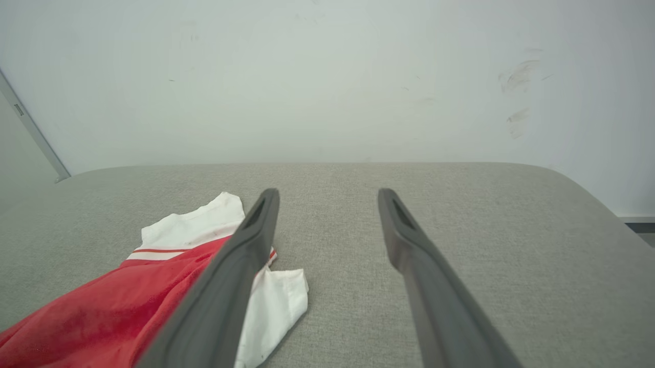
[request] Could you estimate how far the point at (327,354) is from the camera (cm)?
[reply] 20.3cm
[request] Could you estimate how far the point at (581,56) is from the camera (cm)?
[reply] 48.8cm
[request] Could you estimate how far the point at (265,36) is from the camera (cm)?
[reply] 56.2cm
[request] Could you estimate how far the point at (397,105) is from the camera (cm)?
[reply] 59.8cm
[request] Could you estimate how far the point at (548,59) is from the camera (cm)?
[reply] 50.2cm
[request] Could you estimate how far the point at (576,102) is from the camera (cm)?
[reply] 53.3cm
